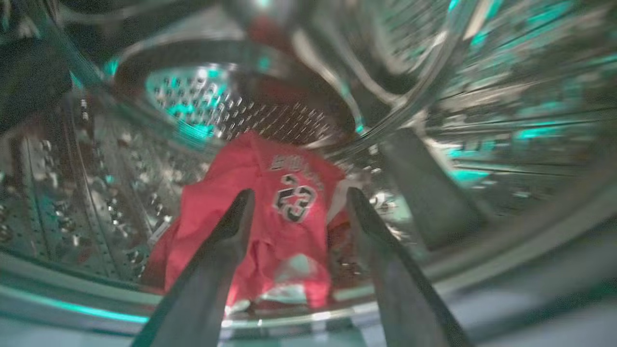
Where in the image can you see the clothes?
(217, 212)

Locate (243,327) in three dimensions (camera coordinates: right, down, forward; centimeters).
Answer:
(-4.2, 10.9, 15.6)

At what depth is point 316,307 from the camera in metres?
0.169

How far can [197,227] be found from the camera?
0.191 m

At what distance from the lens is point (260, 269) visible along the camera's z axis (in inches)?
6.91

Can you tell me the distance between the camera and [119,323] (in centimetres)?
13.0

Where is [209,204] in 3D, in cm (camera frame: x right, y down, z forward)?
(-8.2, 3.4, 20.2)

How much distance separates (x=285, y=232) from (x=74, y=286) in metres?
0.134

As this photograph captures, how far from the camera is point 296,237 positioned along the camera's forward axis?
193mm

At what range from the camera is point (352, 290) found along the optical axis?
17.4 centimetres

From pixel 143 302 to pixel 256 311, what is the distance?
0.072m

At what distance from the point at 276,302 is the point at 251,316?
19 mm

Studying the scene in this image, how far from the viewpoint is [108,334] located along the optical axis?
125 mm

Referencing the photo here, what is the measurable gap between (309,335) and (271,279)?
1.77 inches

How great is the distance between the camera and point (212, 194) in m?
0.205
